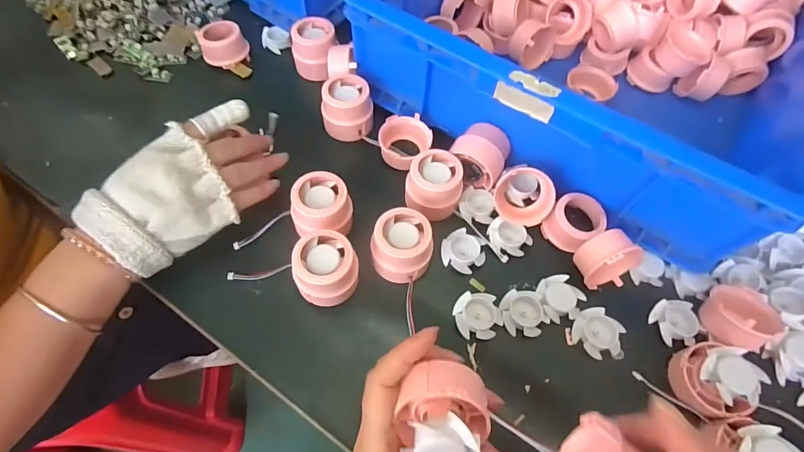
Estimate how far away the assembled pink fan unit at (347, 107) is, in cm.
43.0
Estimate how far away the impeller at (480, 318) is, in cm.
34.5
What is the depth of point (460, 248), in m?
0.37
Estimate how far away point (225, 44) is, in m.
0.46
